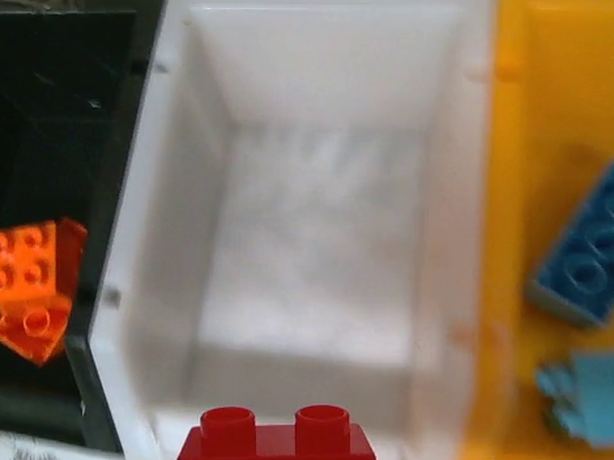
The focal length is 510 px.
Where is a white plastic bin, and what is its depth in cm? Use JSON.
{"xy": [293, 267], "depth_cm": 24.4}
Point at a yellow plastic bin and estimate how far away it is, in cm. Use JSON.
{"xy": [588, 62], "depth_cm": 20.1}
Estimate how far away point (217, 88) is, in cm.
24.0
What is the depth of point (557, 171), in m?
0.231
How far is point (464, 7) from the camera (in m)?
0.175
